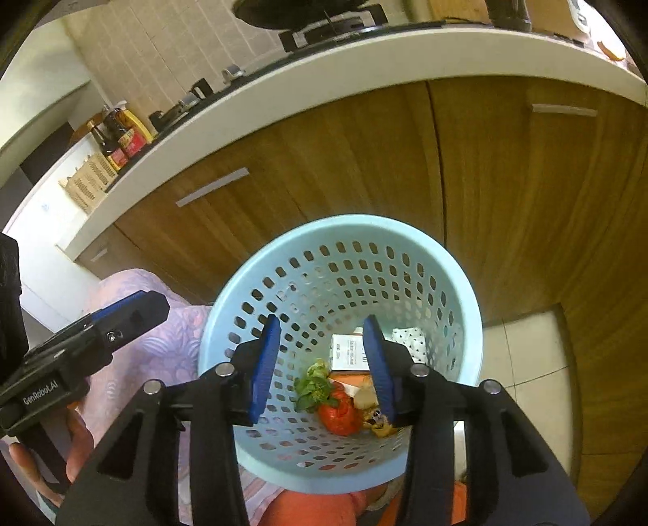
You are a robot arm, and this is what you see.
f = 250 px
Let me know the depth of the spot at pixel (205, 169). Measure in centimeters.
28.7
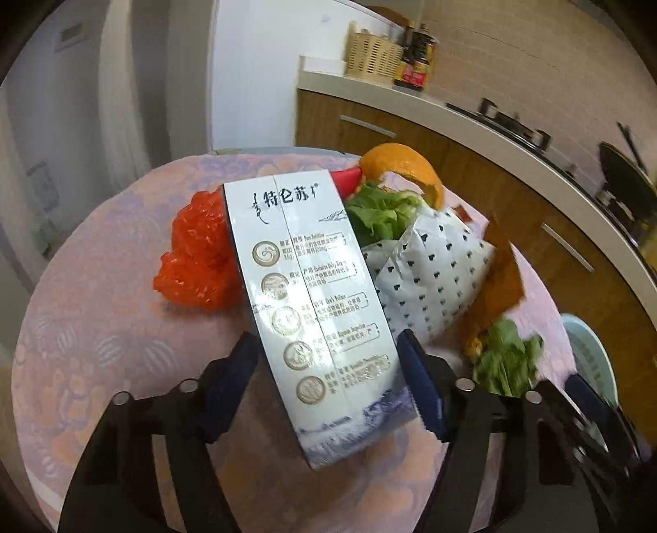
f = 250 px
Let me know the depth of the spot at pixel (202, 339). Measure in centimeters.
14.3
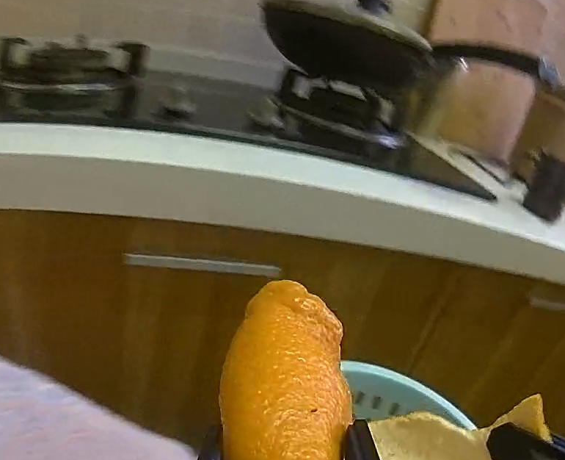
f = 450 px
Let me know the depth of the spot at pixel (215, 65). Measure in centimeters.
86.9
